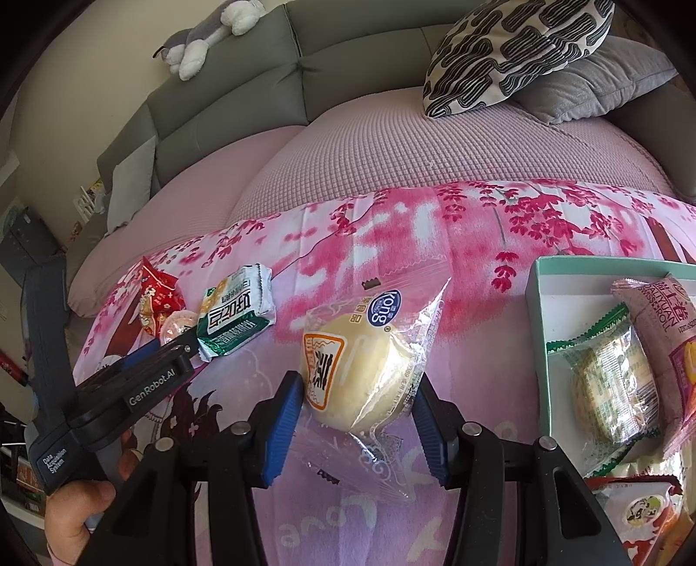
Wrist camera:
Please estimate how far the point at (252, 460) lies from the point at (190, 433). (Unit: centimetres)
13.3
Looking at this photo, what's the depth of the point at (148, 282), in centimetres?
19.1
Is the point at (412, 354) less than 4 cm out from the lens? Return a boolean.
False
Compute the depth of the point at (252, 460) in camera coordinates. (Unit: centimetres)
6.4
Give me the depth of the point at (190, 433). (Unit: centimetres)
15.2
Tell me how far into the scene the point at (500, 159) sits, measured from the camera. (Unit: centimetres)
22.7
